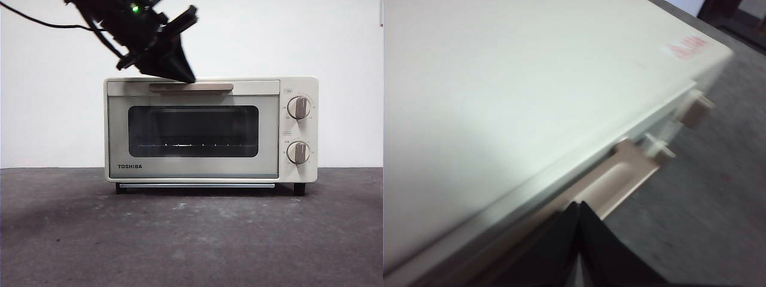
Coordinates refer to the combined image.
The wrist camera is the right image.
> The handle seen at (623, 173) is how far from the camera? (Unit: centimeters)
14.3 cm
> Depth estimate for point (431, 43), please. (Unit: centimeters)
16.0 cm
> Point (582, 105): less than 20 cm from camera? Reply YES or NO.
YES
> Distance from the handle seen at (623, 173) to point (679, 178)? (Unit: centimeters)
28.0 cm
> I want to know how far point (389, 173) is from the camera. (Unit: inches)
4.3 in
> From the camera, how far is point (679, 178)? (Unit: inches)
15.5 in
